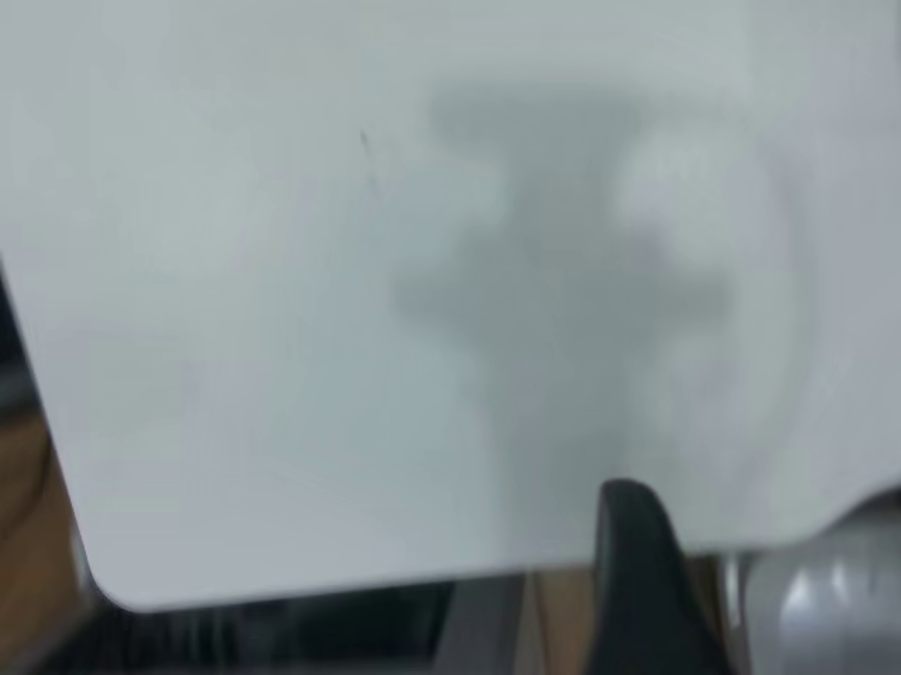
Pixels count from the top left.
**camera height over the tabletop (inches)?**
17.1

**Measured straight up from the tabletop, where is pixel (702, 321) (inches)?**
0.0

